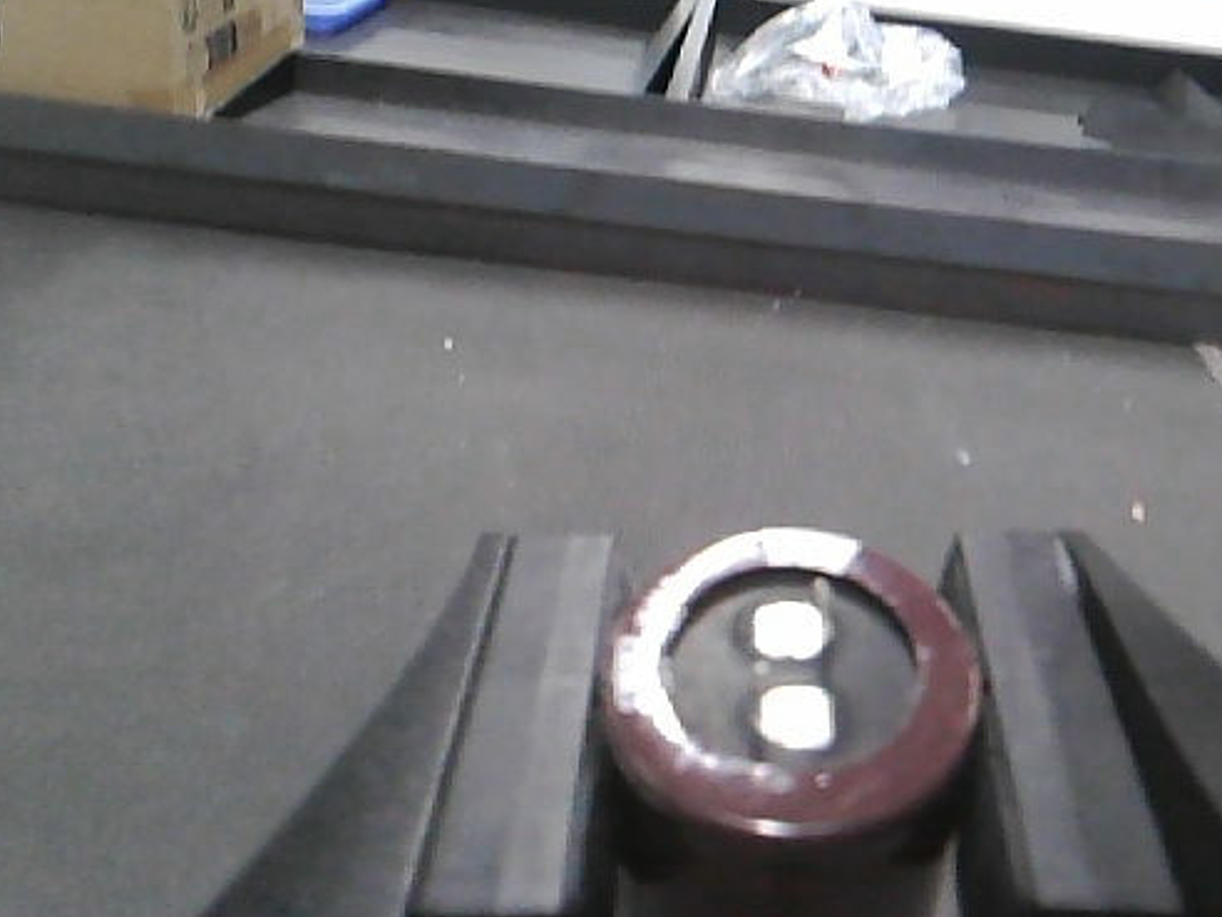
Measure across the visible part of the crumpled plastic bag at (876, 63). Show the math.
Physical size ≈ 28.3 cm
Opposite edges: (737, 45), (964, 75)
Size in the image = √((964 − 737)² + (75 − 45)²) = 229 px
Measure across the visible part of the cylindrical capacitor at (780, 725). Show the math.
Physical size ≈ 2.6 cm
Opposite edges: (604, 725), (974, 725)
Size in the image = 974 − 604 = 370 px
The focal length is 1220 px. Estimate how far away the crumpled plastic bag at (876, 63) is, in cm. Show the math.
Depth = focal length × physical size / size in the image = 1220 × 28.3 / 229 = 150.8 cm
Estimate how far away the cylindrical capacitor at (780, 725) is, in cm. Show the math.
Depth = focal length × physical size / size in the image = 1220 × 2.6 / 370 = 8.6 cm
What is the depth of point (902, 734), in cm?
8.6
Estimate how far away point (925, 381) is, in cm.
73.6
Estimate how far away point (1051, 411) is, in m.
0.72
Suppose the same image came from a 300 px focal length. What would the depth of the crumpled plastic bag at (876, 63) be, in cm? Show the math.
Depth = focal length × physical size / size in the image = 300 × 28.3 / 229 = 37.1 cm
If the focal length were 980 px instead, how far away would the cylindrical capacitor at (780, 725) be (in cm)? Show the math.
Depth = focal length × physical size / size in the image = 980 × 2.6 / 370 = 6.9 cm
